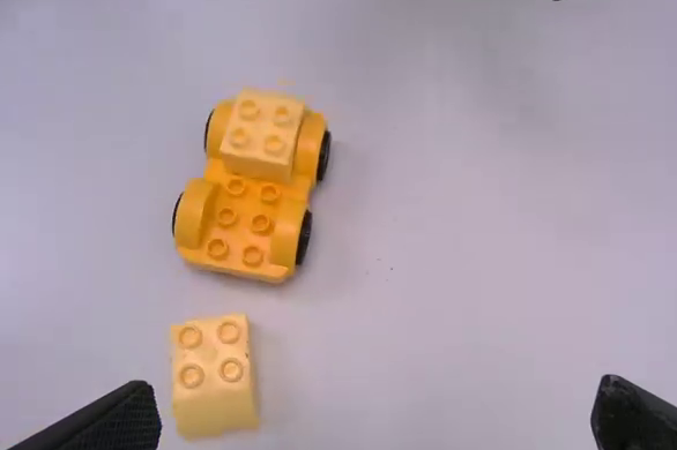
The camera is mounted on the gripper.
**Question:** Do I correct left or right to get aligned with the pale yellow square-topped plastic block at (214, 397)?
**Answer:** Left.

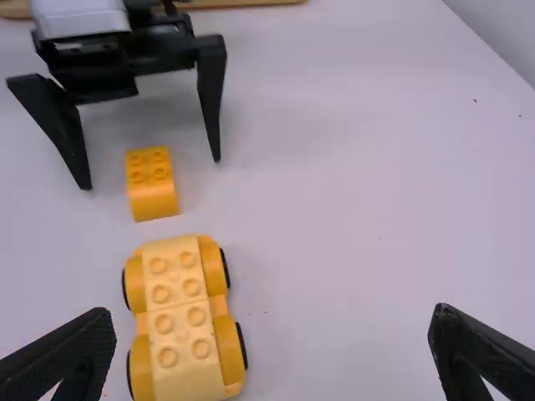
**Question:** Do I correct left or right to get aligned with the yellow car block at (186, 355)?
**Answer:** Left.

